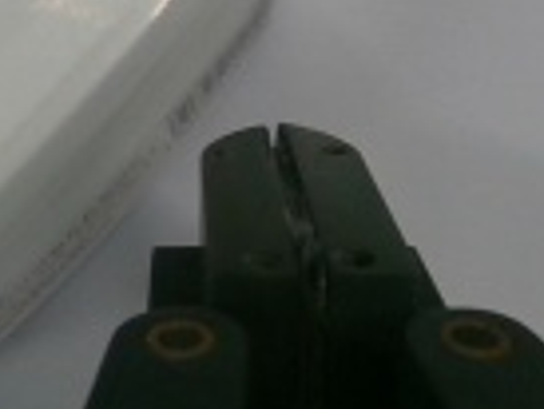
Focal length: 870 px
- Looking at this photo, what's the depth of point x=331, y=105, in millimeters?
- 150 millimeters
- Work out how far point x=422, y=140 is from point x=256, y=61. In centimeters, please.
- 3.2 centimeters
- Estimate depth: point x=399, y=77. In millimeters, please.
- 151 millimeters
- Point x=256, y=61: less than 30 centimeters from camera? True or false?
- true
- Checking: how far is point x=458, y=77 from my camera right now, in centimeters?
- 15.2 centimeters
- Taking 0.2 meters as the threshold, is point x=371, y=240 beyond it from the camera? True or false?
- false
